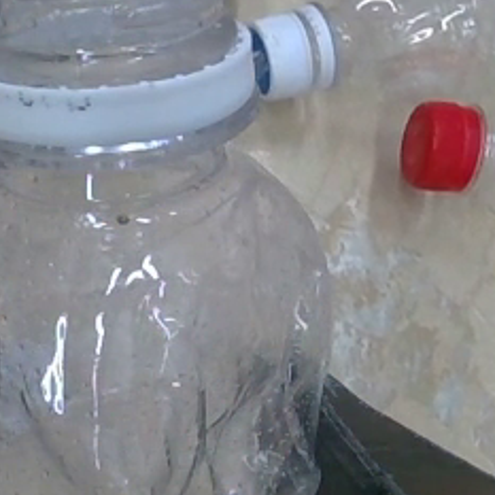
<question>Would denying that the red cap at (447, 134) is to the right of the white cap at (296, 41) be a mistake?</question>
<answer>Yes.</answer>
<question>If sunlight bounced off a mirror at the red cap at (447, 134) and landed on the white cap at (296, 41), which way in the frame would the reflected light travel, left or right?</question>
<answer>Left.</answer>
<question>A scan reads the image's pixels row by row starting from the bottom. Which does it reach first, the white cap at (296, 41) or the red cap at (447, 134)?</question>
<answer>The red cap.</answer>
